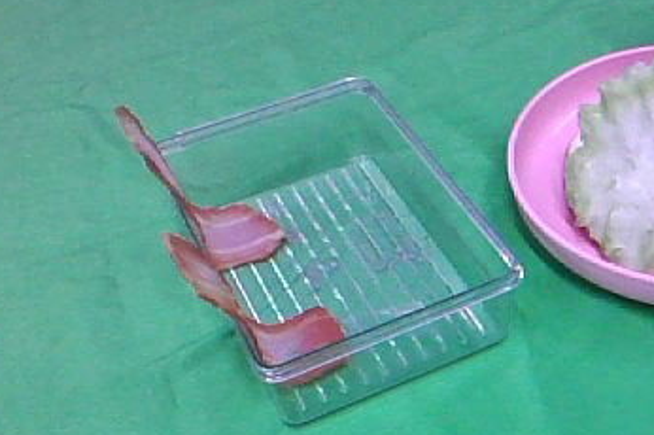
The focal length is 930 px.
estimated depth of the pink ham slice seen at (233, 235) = 20.8 inches
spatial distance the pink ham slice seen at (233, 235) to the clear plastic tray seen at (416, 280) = 4.4 inches
